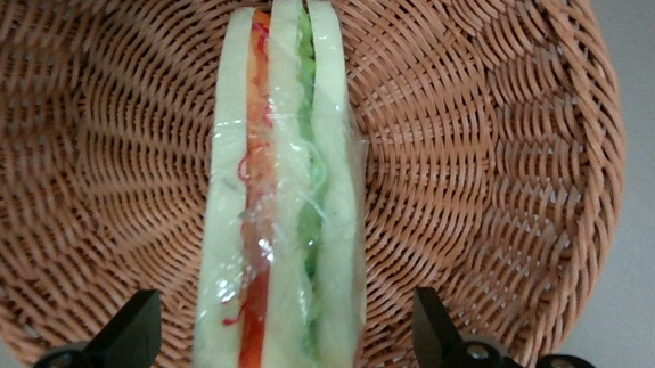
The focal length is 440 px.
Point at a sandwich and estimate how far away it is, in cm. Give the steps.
Position in the image: (280, 313)
Edge pixels: (209, 191), (362, 191)
Span in pixels = 362 - 209 = 153 px
Real span ≈ 6.0 cm
Depth = focal length * real span / span in pixels = 440 * 6.0 / 153 = 17.3 cm
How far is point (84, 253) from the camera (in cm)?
22.2
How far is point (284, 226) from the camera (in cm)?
16.3
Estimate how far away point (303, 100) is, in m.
0.176
